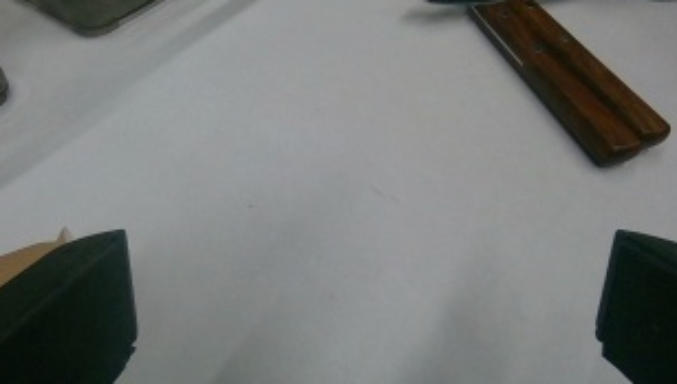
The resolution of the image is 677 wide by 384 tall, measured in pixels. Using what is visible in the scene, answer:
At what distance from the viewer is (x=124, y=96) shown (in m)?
0.175

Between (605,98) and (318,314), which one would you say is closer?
(318,314)

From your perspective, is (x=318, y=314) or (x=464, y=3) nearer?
(x=318, y=314)

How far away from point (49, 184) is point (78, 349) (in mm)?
96

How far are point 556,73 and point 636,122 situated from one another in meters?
0.035

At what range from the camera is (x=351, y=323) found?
0.129m

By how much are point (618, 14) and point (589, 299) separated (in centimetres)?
18.4

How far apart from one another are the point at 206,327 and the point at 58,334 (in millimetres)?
61

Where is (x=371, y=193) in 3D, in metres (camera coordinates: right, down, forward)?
(0.011, 0.001, 0.160)

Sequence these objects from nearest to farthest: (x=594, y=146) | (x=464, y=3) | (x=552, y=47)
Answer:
(x=594, y=146) → (x=552, y=47) → (x=464, y=3)

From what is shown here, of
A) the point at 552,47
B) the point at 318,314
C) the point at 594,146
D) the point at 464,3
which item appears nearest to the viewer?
the point at 318,314

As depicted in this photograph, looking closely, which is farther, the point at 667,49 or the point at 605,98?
the point at 667,49

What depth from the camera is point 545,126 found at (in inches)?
7.58

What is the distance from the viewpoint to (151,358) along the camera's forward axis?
117 mm

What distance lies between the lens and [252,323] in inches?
4.96

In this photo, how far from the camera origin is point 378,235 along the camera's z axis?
0.150 metres

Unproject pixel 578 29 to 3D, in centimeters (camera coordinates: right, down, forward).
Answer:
(11.9, -8.0, 24.3)

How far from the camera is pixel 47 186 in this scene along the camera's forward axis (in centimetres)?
14.6

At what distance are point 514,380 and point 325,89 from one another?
12.3cm

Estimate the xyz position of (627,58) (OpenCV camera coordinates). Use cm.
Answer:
(13.6, -6.3, 23.2)

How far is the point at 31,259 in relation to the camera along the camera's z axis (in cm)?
10.0

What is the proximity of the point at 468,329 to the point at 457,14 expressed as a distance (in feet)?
0.541

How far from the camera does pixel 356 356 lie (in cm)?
12.4
